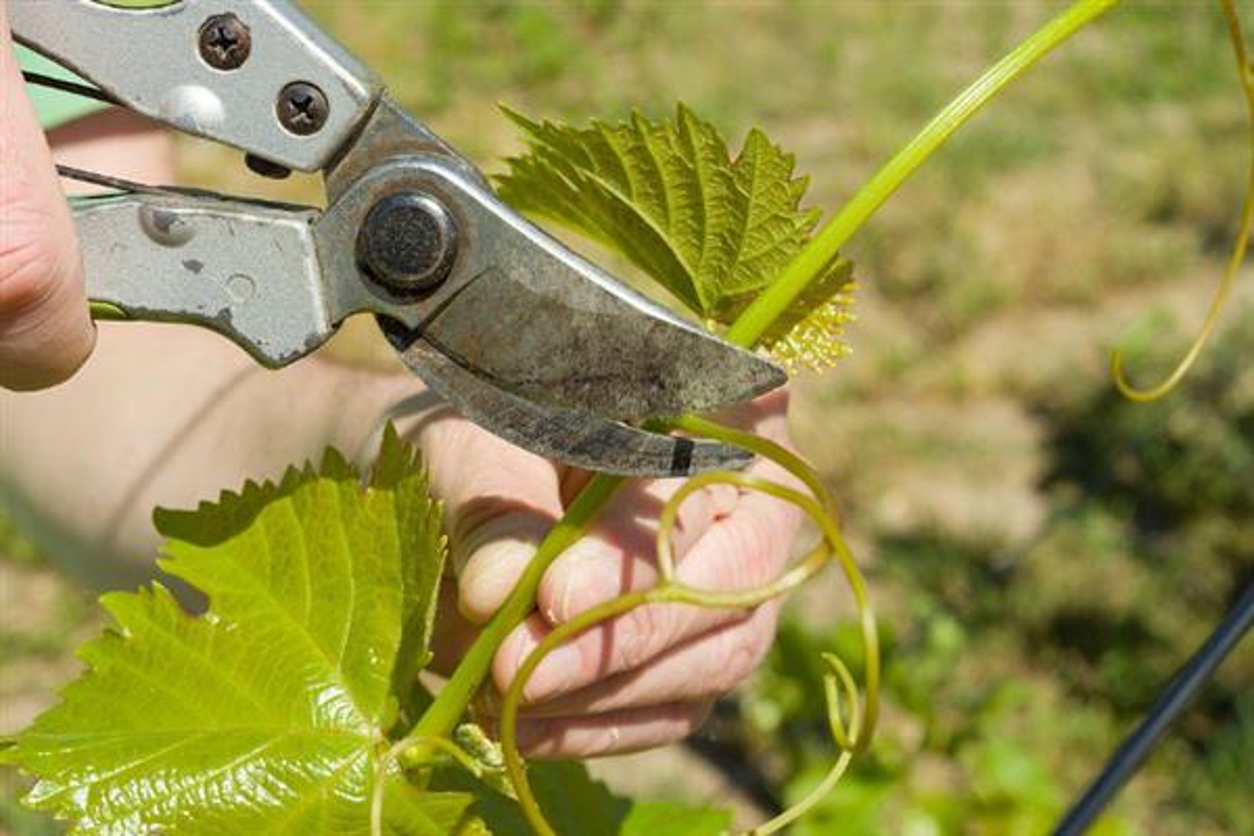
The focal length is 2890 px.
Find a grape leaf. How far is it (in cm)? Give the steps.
Position in the image: (686, 218)
Endpoints: (506, 113), (849, 302)
Apparent size = √((849 - 506)² + (302 - 113)²) = 392 px
Actual size ≈ 6.5 cm
Distance from the camera = focal length × actual size / apparent size = 2890 × 6.5 / 392 = 47.9 cm
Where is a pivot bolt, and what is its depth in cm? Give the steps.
Position in the image: (408, 243)
Endpoints: (377, 279), (439, 203)
Apparent size = √((439 - 377)² + (279 - 203)²) = 98 px
Actual size ≈ 1.6 cm
Distance from the camera = focal length × actual size / apparent size = 2890 × 1.6 / 98 = 47.2 cm
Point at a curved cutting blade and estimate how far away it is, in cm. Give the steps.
Position in the image: (569, 320)
Endpoints: (410, 170), (745, 400)
Apparent size = √((745 - 410)² + (400 - 170)²) = 406 px
Actual size ≈ 6.7 cm
Distance from the camera = focal length × actual size / apparent size = 2890 × 6.7 / 406 = 47.7 cm
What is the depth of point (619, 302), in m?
0.467
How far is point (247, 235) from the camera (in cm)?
48.0
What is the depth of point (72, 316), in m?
0.462
